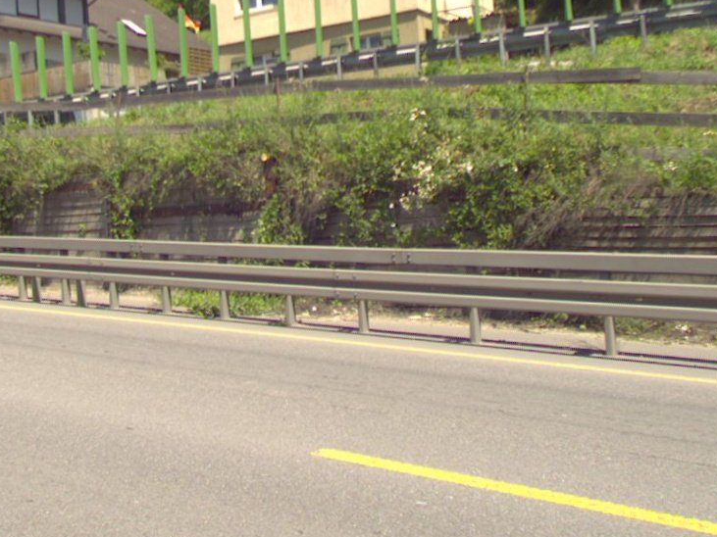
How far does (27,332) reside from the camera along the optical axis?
10889mm

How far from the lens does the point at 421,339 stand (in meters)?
10.4

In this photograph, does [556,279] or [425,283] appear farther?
[556,279]

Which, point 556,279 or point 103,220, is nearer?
point 556,279

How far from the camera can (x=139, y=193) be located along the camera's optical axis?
46.7 feet

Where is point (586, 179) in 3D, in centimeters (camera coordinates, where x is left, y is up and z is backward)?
(-241, 94, -1101)

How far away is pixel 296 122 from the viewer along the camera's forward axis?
13368 mm

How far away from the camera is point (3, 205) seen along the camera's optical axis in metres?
16.2

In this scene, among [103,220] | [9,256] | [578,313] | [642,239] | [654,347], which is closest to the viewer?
[578,313]

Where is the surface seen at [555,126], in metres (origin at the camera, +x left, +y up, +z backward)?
(-2.15, 1.55, -11.26)

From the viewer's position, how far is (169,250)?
12230 millimetres

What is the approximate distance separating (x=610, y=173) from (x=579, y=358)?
2681 millimetres

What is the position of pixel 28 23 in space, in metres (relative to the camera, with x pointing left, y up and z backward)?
(13.92, 10.06, -39.29)

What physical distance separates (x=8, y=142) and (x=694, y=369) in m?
11.9

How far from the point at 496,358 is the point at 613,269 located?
1294 millimetres

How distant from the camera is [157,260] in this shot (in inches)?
567

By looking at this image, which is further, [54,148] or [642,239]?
[54,148]

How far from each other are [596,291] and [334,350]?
245 cm

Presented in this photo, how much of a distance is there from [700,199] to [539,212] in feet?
5.19

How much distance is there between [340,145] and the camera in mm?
12755

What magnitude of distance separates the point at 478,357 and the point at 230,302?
474cm

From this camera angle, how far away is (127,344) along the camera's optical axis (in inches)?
391

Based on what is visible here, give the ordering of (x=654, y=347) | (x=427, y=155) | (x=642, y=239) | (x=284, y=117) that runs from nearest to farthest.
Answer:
1. (x=654, y=347)
2. (x=642, y=239)
3. (x=427, y=155)
4. (x=284, y=117)
